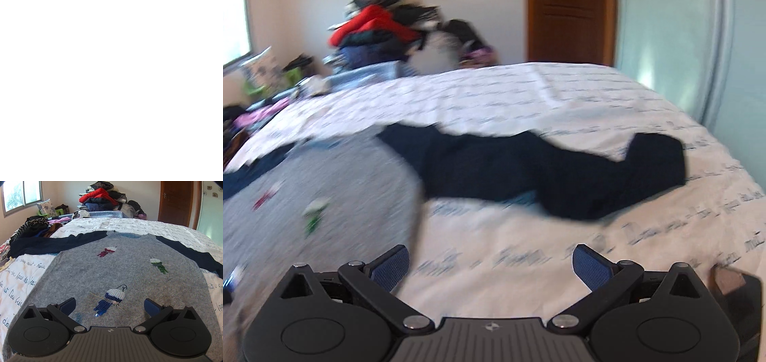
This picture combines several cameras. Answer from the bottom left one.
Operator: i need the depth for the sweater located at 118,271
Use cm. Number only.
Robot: 23.9
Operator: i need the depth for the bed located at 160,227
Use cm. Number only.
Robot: 54.0
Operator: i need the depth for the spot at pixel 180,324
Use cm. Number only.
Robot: 5.5
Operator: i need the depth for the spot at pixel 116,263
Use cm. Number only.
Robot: 26.3
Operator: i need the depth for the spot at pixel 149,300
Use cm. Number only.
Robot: 13.0
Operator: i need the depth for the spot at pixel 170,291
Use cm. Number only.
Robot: 18.6
